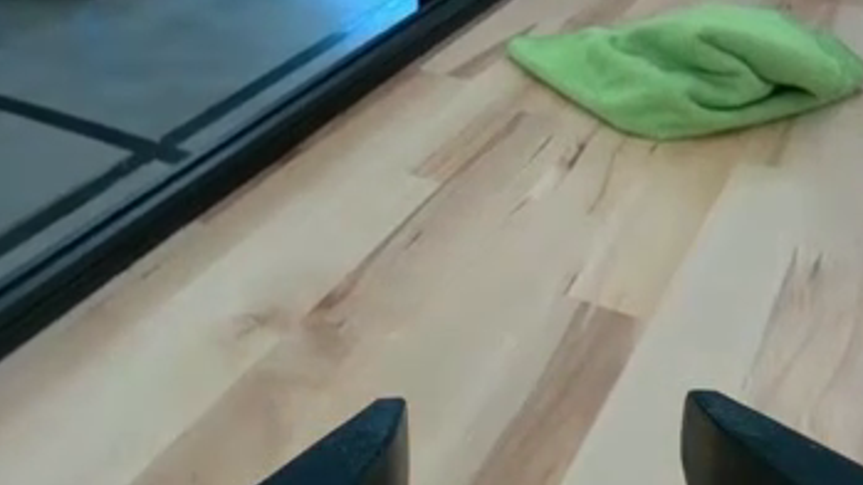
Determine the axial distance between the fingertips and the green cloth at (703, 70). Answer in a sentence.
Depth-wise, along the approach, the green cloth lies in front of the fingers by 36.2 cm.
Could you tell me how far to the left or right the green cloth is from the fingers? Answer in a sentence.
For the fingers to line up with the green cloth, the hand should shift 11.9 cm to the right.
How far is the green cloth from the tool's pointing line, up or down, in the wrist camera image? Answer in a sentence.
In the tool frame, the up-or-down offset from the tool line to the green cloth is 1.8 cm up.
